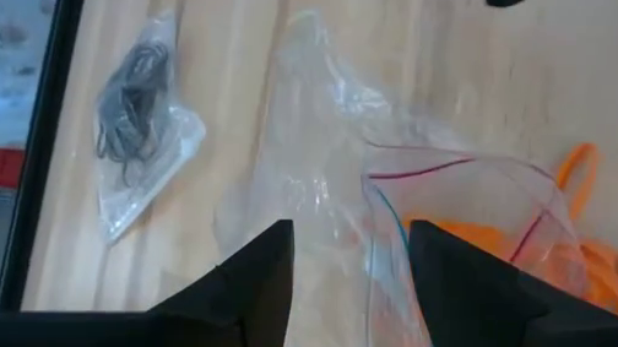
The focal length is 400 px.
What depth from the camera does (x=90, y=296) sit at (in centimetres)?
34.9

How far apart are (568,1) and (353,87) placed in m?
0.108

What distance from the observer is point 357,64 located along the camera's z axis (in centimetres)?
23.2

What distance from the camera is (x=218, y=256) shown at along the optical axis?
269mm

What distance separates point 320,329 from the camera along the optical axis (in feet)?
0.717

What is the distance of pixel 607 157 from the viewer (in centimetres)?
15.9

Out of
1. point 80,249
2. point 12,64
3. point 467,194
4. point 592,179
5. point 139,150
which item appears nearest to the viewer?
point 592,179

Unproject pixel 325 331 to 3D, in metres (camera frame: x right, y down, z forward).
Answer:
(0.009, 0.086, 0.216)

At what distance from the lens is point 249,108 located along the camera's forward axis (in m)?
0.276

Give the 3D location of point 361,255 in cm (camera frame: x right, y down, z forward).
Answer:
(2.8, 4.4, 21.2)

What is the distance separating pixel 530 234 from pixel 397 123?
8.3 centimetres

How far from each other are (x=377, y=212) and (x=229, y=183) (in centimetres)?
11.1

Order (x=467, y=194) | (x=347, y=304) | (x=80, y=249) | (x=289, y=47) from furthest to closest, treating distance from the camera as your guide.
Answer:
1. (x=80, y=249)
2. (x=289, y=47)
3. (x=347, y=304)
4. (x=467, y=194)

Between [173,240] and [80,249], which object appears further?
[80,249]

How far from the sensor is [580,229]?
0.526ft

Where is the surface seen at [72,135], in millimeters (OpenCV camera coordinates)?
(-250, -40, 415)

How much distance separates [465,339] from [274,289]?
3.8cm

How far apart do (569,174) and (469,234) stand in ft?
0.158

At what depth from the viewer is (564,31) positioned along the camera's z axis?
0.175 m

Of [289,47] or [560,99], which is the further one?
[289,47]

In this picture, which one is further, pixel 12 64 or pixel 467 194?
pixel 12 64

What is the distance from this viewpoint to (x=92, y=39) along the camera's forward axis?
42.4 centimetres

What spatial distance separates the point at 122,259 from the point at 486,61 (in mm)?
307
